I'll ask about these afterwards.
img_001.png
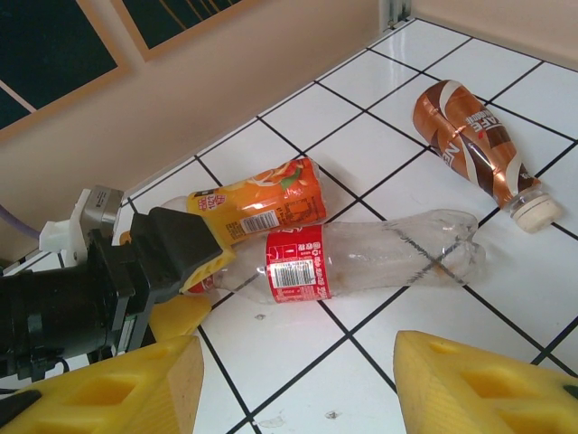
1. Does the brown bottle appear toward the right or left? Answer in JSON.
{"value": "right"}
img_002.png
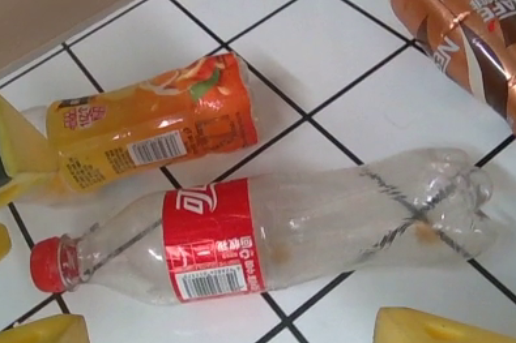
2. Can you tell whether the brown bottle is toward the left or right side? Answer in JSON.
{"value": "right"}
